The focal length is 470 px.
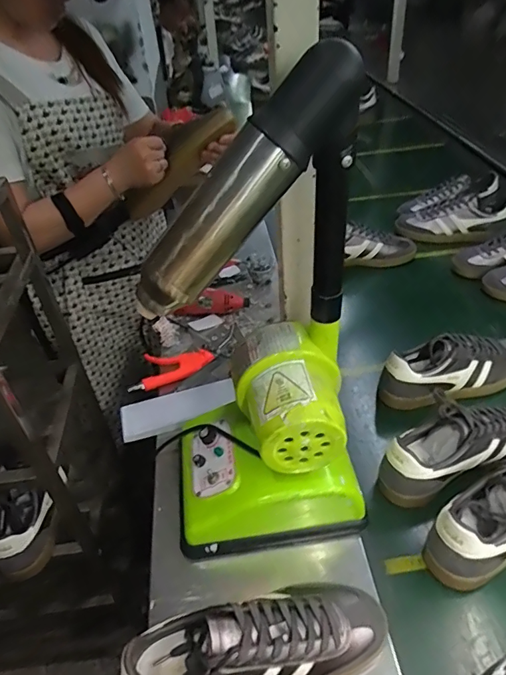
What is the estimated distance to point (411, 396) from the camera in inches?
30.23

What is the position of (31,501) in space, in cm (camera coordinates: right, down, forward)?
(-36.2, 26.8, 76.9)

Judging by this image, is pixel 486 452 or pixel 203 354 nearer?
pixel 486 452

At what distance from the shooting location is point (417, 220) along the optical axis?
119.0 centimetres

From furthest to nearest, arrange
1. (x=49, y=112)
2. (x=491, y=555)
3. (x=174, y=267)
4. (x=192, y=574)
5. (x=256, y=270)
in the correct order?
(x=256, y=270) > (x=49, y=112) > (x=192, y=574) > (x=491, y=555) > (x=174, y=267)

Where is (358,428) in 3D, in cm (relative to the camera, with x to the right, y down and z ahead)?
(17.0, 14.8, 76.0)

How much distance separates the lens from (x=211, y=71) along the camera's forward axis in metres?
1.97

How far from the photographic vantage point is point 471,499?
0.60m

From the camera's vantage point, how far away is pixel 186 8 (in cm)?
242.1

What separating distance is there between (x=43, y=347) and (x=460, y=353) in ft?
2.58

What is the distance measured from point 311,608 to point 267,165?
43.3 centimetres

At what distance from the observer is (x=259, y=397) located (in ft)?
1.73

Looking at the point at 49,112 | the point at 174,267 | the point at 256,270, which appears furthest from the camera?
the point at 256,270

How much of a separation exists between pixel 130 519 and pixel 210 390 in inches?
23.13

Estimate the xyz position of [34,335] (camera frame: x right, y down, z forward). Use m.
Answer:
(-0.437, -0.005, 0.942)

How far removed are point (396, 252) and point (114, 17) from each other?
957 millimetres

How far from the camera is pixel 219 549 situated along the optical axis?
583mm

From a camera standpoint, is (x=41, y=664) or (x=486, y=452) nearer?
(x=486, y=452)

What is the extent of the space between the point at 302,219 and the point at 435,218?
2.575ft

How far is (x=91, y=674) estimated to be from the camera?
3.609ft

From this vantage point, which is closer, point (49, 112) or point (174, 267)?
point (174, 267)

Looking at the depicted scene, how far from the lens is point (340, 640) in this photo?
46.4 cm

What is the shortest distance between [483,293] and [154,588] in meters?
0.85
